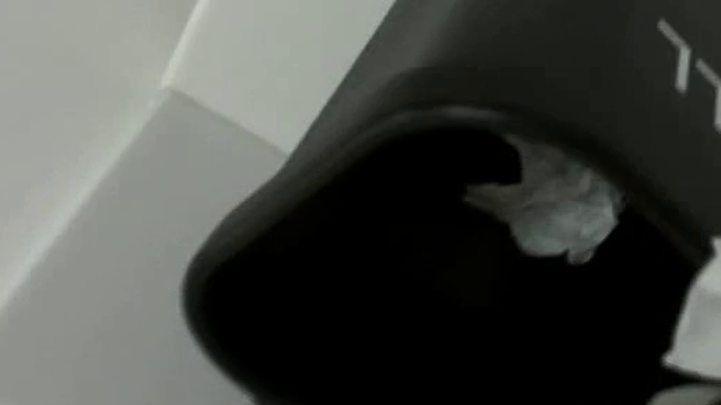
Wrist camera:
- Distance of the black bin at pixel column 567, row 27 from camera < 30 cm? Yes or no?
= Yes.
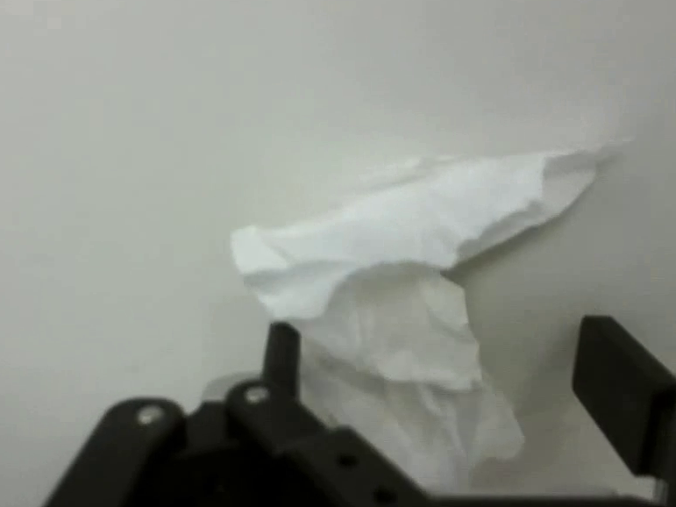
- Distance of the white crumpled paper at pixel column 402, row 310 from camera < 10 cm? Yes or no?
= No.
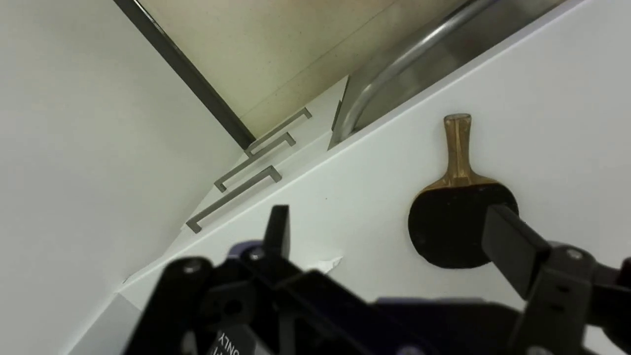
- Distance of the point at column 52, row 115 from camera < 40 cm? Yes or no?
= No.
